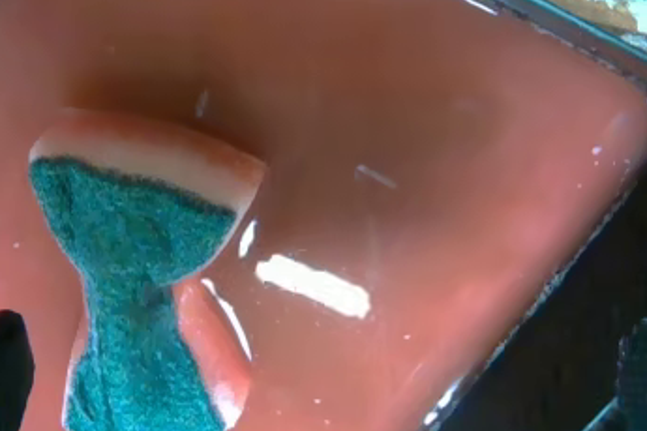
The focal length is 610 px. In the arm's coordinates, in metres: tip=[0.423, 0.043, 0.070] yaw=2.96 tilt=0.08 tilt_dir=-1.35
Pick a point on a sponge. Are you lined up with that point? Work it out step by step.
Sponge: at (143, 186)
Going straight down, the gripper lands at: (333, 155)
Gap right in the image ≈ -0.043 m
Gap up in the image ≈ 0.002 m
Image right, in the arm's axes = (cos(yaw), sin(yaw)) = (cos(2.96), sin(2.96)) = (-0.984, 0.181)
Image up, in the arm's axes = (-sin(yaw), cos(yaw)) = (-0.181, -0.984)
Move = gap right * image right + gap up * image up = -0.043 * (-0.984, 0.181) + 0.002 * (-0.181, -0.984) = (0.042, -0.010) m
New position = tip + move = (0.423, 0.043) + (0.042, -0.010) = (0.465, 0.033) m
Distance to move = sqrt(0.042^2 + (-0.010)^2) = 0.043 m
Lined up (within 0.02 m)? 0.043 >= 0.02, so no
